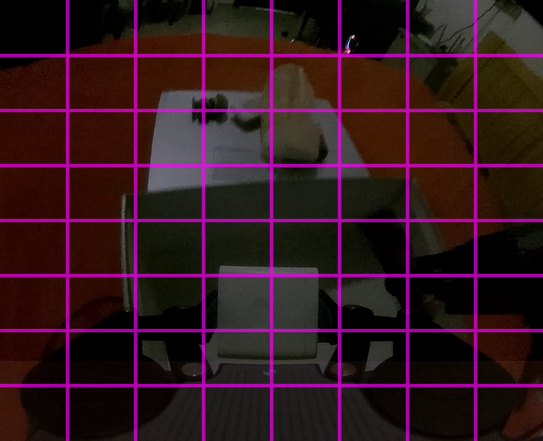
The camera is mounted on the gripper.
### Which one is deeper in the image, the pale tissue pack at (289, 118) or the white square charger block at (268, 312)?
The pale tissue pack.

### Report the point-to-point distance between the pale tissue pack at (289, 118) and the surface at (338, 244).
19.6 cm.

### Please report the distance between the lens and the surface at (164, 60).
48.7 cm.

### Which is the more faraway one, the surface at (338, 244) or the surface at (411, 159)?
The surface at (411, 159).

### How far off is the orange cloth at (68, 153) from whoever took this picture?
32.0 cm.

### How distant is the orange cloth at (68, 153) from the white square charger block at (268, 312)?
45.5 cm.

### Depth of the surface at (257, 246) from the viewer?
32.4 cm.

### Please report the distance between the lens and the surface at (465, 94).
74.8 cm.

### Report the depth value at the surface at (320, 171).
39.4 cm.

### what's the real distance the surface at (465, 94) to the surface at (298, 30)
179.1 cm.

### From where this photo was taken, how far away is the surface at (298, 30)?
181.1 cm.

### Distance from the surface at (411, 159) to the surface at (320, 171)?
31.2 cm.

